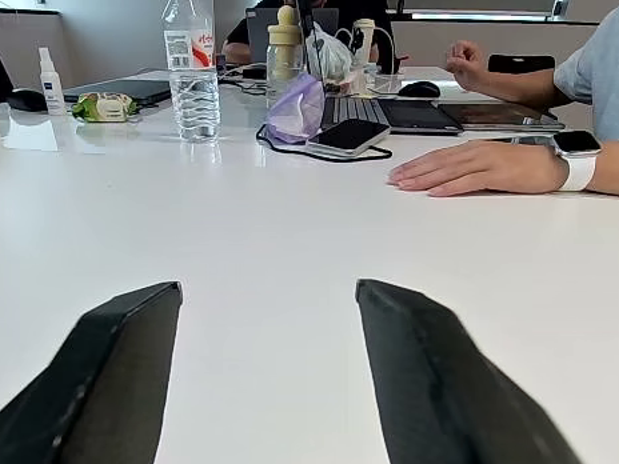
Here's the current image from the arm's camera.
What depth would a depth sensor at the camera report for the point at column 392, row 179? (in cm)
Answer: 47.7cm
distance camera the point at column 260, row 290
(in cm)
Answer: 27.0cm
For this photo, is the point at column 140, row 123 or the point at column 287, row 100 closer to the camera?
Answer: the point at column 287, row 100
